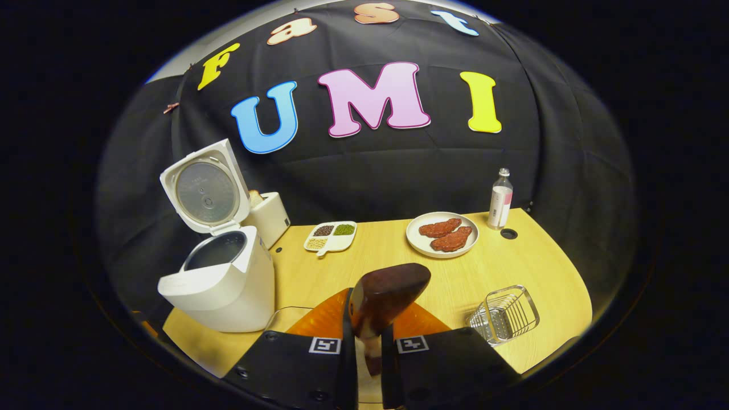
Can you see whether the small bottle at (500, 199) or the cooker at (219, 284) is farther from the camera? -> the small bottle
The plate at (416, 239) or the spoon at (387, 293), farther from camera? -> the plate
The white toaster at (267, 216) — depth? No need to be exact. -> 549 millimeters
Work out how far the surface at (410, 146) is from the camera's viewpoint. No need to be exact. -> 593 millimeters
